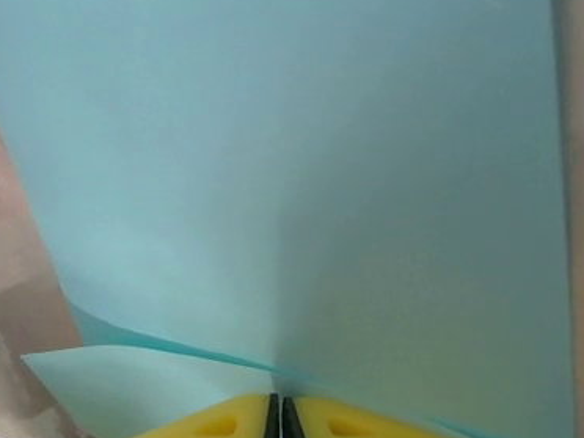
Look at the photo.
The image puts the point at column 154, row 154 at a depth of 0.090 m.
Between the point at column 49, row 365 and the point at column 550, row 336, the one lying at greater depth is the point at column 49, row 365.
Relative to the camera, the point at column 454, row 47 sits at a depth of 0.056 m.
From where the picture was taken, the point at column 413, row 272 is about 0.068 m away.
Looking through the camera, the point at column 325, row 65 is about 0.065 m away.
